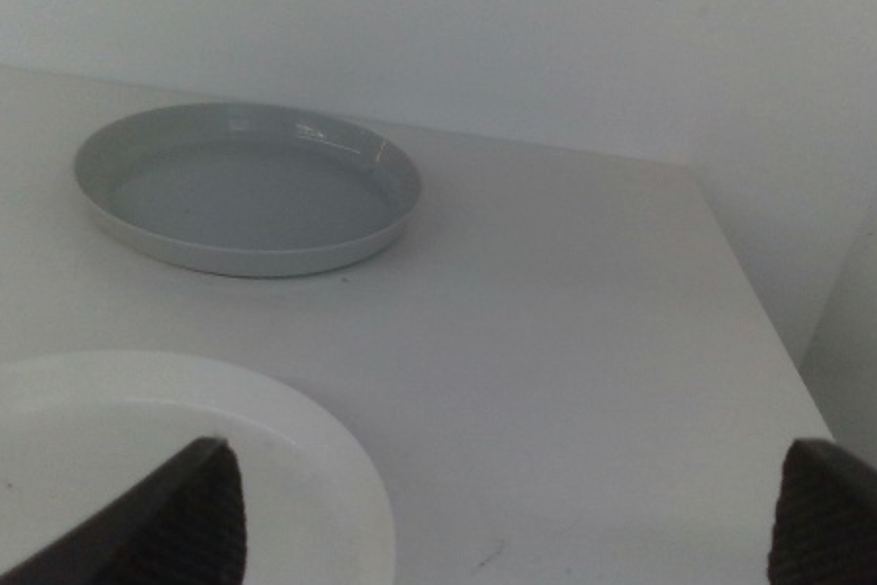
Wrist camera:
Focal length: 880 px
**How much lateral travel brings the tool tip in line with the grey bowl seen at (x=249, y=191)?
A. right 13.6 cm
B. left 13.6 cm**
B. left 13.6 cm

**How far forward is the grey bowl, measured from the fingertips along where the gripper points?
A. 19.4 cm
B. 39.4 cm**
B. 39.4 cm

